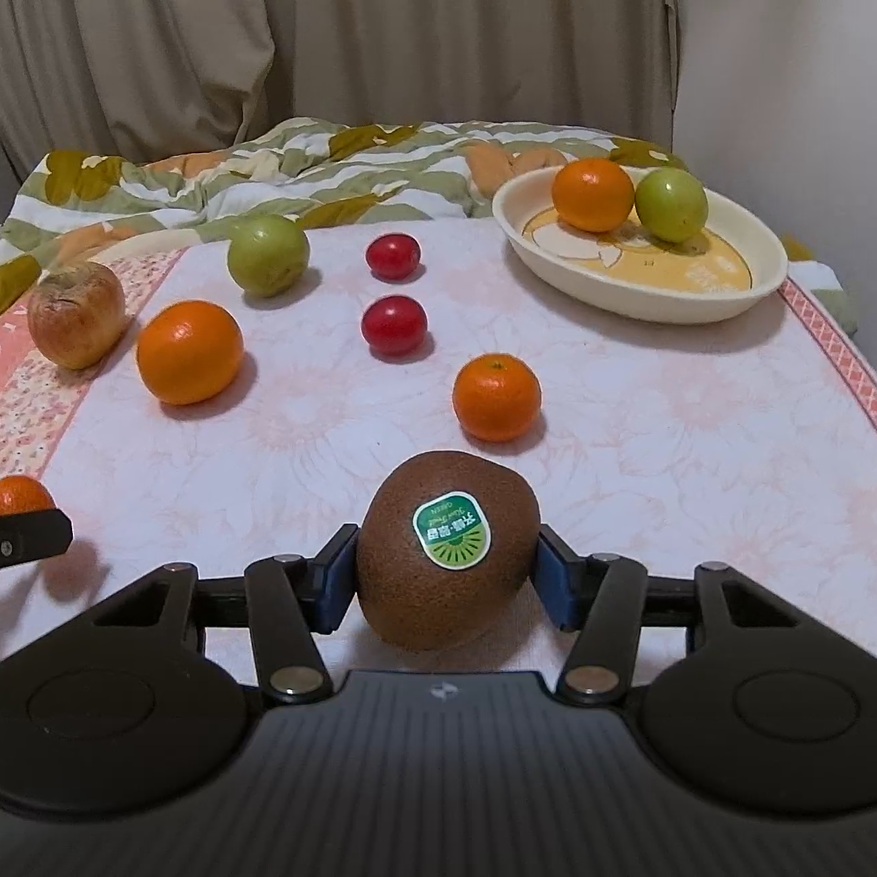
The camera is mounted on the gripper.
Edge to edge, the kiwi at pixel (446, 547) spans 4.4 centimetres.
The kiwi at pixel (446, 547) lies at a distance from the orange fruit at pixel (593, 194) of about 28.3 centimetres.
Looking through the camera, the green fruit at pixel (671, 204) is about 29.7 centimetres away.
